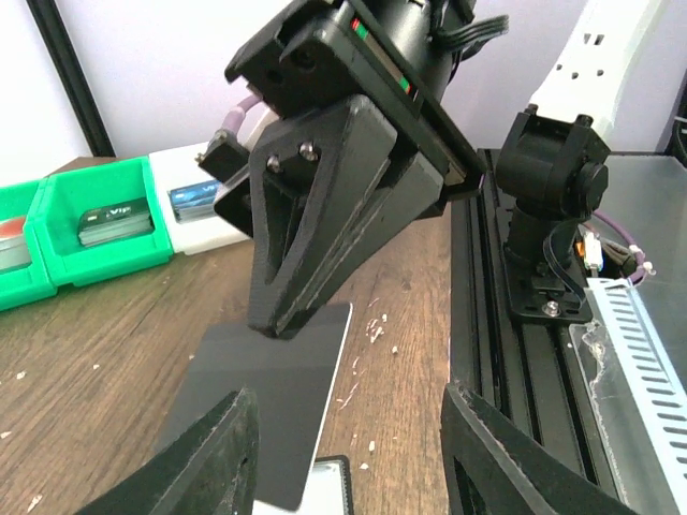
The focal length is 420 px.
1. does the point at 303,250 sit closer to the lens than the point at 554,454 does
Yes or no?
Yes
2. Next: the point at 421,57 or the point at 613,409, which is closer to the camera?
Closer: the point at 421,57
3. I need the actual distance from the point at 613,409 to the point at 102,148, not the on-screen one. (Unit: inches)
roughly 36.5 inches
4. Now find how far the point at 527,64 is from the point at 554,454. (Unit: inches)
21.9 inches
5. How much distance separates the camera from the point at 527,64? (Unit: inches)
24.4 inches.
